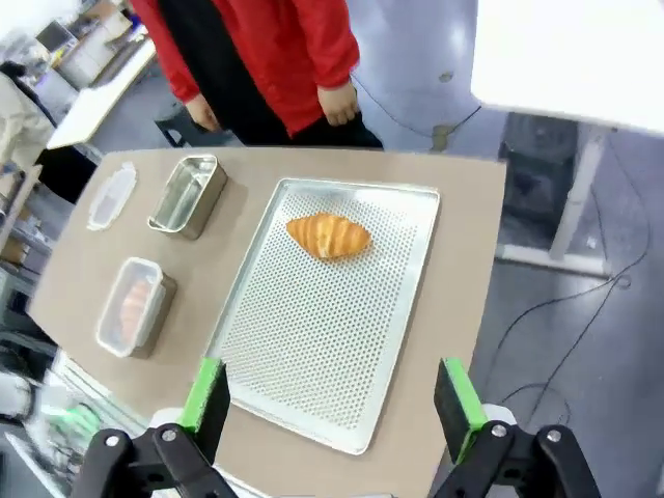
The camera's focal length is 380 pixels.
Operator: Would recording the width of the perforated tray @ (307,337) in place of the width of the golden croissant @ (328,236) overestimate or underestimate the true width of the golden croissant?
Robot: overestimate
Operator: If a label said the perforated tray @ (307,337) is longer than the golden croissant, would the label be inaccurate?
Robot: no
